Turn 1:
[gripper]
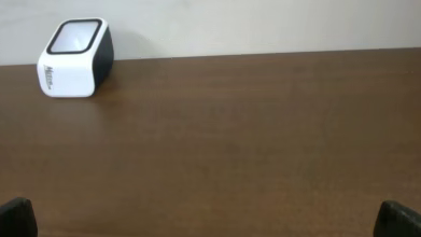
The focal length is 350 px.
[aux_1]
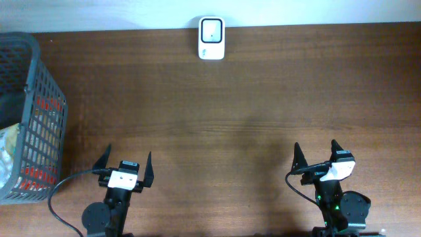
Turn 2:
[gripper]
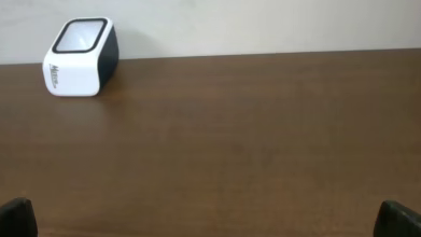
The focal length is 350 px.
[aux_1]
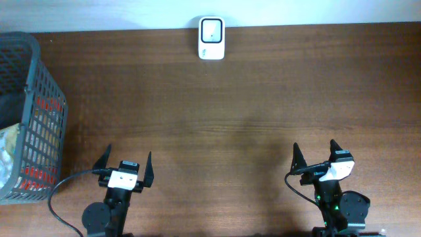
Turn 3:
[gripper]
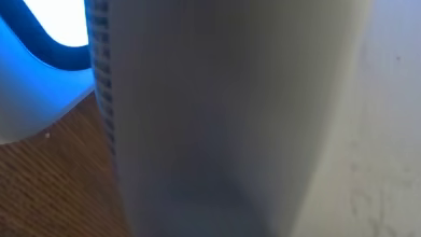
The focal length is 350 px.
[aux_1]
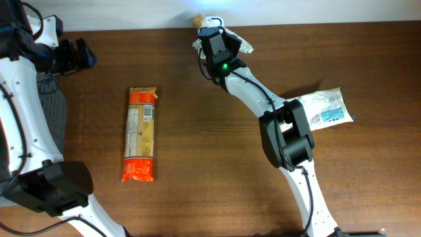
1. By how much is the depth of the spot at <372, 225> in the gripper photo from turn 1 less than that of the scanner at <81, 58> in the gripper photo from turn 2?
20.3 centimetres.
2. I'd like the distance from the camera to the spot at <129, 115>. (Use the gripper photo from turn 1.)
48.0 centimetres.
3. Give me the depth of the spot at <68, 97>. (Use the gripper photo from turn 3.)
11.6 centimetres.
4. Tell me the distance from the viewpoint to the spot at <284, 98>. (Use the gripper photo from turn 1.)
48.8 centimetres.
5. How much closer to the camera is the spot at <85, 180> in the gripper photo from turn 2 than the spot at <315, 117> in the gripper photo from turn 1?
7.0 centimetres.
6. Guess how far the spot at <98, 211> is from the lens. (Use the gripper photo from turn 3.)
20.7 centimetres.
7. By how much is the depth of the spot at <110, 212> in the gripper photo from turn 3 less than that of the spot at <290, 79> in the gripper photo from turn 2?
31.6 centimetres.
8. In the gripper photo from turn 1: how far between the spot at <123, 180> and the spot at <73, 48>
25.8 centimetres.
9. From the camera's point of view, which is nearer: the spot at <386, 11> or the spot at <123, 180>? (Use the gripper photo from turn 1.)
The spot at <123, 180>.
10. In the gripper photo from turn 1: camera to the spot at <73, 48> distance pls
52.3 centimetres.
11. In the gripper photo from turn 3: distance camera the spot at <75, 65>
11.0 centimetres.
